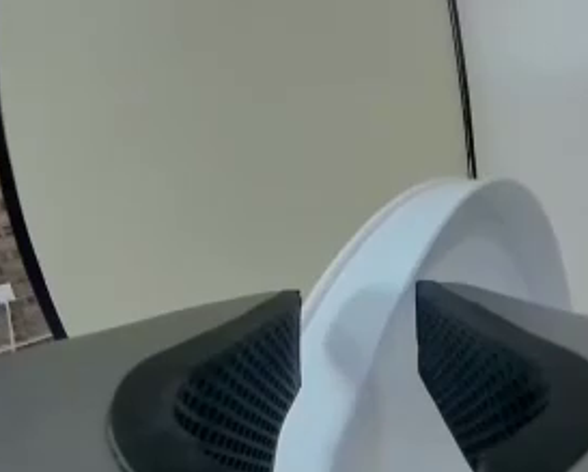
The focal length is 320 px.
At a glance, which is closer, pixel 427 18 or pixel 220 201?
pixel 220 201

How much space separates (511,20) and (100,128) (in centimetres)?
78.7

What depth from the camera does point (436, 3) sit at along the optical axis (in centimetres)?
51.8

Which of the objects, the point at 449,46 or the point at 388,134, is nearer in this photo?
the point at 388,134

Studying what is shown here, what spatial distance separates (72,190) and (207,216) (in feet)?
0.444

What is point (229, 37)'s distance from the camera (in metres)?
0.314

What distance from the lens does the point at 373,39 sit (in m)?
0.438

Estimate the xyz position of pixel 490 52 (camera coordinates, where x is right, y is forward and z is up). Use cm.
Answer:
(45.4, 57.4, 40.7)

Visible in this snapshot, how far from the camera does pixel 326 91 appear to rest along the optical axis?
1.338 feet

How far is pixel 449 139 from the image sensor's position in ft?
2.045

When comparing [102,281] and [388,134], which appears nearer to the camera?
[102,281]

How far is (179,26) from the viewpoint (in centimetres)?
28.3

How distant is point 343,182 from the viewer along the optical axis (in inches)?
18.12

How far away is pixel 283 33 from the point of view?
0.348 metres

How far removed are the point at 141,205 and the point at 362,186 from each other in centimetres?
31.2

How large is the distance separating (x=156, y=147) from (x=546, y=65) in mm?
746

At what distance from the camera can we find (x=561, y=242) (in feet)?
2.097

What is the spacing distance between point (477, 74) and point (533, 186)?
313mm

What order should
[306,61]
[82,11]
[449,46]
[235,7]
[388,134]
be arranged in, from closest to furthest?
[82,11], [235,7], [306,61], [388,134], [449,46]

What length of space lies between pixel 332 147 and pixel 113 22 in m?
0.305

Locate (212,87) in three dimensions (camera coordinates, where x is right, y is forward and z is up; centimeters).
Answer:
(-9.3, 32.1, 15.3)

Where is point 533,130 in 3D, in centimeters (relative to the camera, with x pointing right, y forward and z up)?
(54.3, 58.2, 21.2)

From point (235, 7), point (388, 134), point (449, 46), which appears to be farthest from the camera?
point (449, 46)
